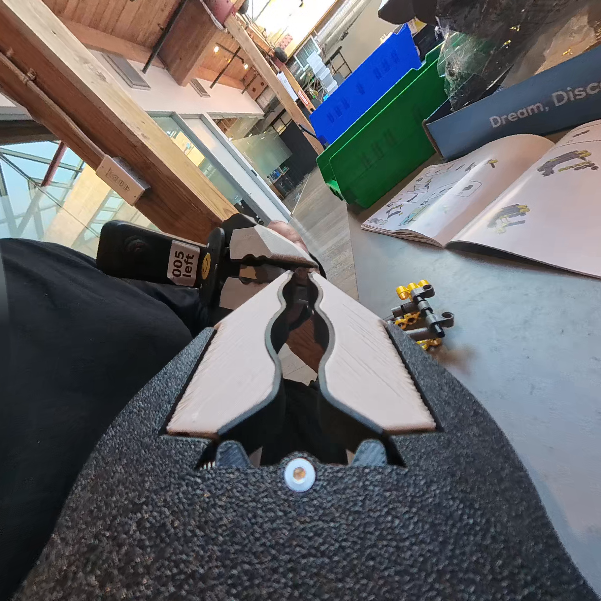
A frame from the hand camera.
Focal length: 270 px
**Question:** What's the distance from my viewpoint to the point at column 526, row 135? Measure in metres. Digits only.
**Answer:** 0.245

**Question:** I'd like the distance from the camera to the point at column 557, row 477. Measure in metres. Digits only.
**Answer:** 0.102

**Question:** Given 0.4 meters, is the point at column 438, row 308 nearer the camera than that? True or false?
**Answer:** True

